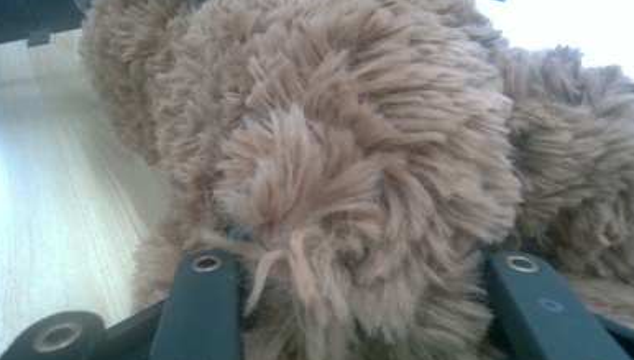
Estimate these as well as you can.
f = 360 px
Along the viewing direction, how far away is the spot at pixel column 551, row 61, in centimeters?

9.1 centimeters

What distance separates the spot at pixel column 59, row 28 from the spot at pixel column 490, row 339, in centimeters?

53.6 centimeters

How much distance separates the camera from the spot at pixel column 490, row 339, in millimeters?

65 millimeters

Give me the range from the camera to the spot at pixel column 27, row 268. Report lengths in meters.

0.168 meters

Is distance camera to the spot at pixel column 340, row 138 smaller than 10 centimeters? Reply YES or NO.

YES

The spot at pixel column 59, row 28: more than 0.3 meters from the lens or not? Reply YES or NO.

YES

